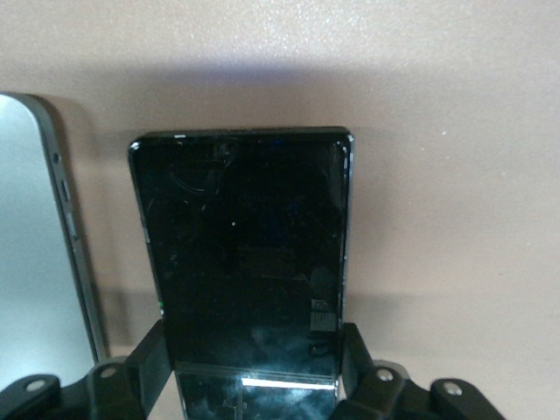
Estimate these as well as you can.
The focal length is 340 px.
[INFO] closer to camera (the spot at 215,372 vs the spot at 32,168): spot at 32,168
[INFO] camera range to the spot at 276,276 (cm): 12.0
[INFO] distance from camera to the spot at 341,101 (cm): 11.6
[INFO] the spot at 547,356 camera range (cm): 15.6
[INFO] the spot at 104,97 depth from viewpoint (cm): 11.6
